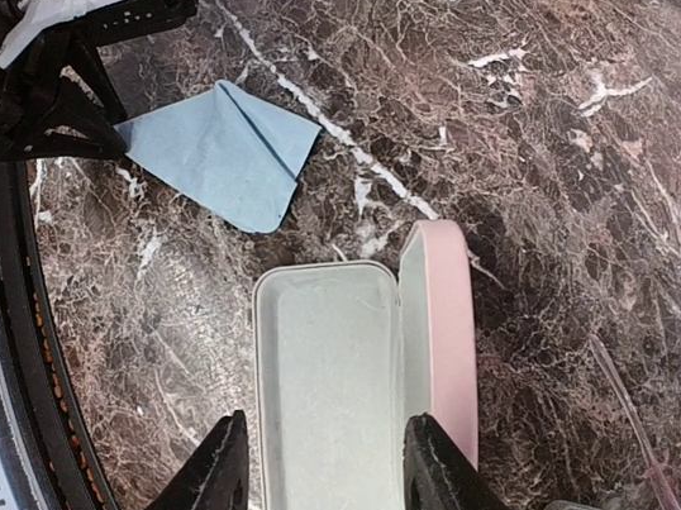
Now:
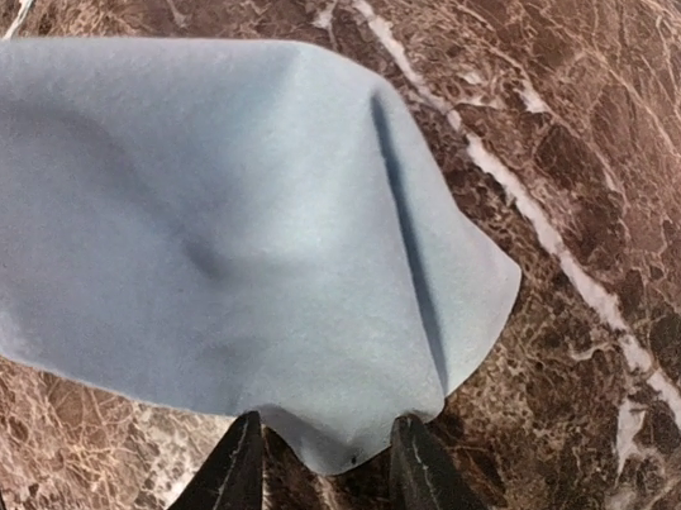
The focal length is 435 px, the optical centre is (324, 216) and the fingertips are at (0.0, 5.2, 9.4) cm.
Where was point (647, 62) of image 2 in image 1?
[383, 25]
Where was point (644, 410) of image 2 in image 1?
[370, 182]
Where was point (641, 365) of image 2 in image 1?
[365, 160]
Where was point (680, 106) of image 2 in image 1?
[400, 43]
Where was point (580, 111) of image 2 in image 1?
[336, 55]
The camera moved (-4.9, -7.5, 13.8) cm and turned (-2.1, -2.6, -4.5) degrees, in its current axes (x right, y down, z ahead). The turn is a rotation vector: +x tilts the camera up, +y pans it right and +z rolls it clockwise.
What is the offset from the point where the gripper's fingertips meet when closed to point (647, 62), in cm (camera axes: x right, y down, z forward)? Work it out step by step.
Match in image 1: (383, 25)
Lens distortion: too large to triangulate
Depth by eye ≈ 11.1 cm
Right of the camera ≈ 10.8 cm
Down from the camera ≈ -5.1 cm
From the fingertips = (right, down, depth) − fingertips = (10.8, -5.1, 11.1) − (0.0, 5.2, 9.4) = (10.8, -10.3, 1.7) cm
Is that point where the fingertips would close? no
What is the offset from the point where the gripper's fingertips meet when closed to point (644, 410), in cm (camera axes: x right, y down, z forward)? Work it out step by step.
Match in image 1: (370, 182)
Lens distortion: too large to triangulate
Depth by eye ≈ 8.6 cm
Right of the camera ≈ 8.5 cm
Down from the camera ≈ 5.2 cm
From the fingertips = (right, down, depth) − fingertips = (8.5, 5.2, 8.6) − (0.0, 5.2, 9.4) = (8.5, 0.0, -0.8) cm
Is that point where the fingertips would close? no
